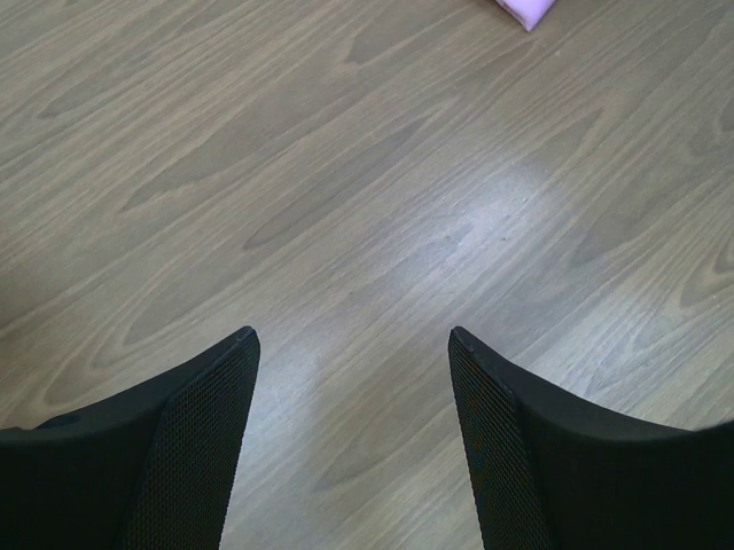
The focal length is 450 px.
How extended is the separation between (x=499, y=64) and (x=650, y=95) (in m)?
0.114

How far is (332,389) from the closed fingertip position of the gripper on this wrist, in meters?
0.140

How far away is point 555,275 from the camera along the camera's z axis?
0.297 m

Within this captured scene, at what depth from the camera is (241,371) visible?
5.10 inches

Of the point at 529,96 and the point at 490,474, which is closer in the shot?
the point at 490,474

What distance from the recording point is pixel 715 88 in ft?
1.079

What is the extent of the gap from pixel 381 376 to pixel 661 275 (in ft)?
0.655

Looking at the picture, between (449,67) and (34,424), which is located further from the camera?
(449,67)

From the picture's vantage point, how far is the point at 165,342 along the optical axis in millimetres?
282

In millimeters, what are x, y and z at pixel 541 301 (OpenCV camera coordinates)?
(113, 14, 293)

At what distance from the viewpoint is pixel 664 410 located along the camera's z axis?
0.281 metres

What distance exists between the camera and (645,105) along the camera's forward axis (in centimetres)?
32.5

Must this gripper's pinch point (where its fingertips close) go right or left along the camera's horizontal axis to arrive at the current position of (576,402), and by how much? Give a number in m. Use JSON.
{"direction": "right", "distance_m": 0.046}

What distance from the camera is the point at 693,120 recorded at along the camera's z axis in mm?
323

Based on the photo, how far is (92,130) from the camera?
0.311 metres

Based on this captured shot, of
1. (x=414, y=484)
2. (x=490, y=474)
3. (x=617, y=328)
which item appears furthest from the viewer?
(x=617, y=328)

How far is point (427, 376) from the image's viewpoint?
28.2 cm

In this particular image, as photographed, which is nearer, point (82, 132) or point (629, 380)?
point (629, 380)

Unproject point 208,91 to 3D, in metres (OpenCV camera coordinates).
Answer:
(-0.116, -0.135, 0.319)

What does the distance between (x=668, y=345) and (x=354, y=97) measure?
270mm

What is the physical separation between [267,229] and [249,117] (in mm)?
85

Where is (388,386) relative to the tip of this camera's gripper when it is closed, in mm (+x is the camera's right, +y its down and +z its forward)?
(18, 48, 131)

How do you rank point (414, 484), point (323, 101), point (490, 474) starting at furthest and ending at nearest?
point (323, 101)
point (414, 484)
point (490, 474)

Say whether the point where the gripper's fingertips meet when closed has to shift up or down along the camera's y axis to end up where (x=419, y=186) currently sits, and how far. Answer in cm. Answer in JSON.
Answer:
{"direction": "up", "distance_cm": 8.3}

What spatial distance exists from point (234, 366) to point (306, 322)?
16.4 cm

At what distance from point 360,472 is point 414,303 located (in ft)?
0.358

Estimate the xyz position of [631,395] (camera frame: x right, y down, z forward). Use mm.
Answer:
(166, 73, 282)
